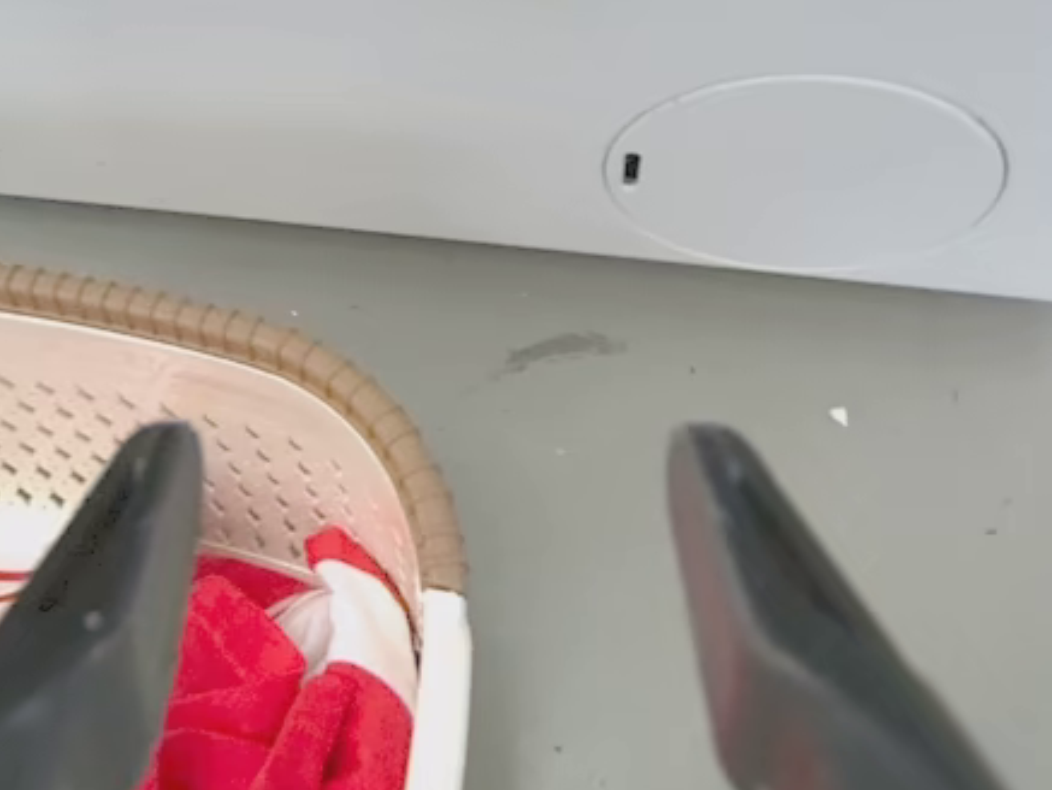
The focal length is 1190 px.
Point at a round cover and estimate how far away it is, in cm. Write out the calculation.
Location: (805, 169)
Edges: (605, 160), (1001, 188)
Size in the image = sqrt((1001 - 605)^2 + (188 - 160)^2) = 397 px
True size ≈ 12.2 cm
Depth = focal length * true size / size in the image = 1190 * 12.2 / 397 = 36.6 cm
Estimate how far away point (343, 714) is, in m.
0.325
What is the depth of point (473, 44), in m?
0.342
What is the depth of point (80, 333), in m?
0.310
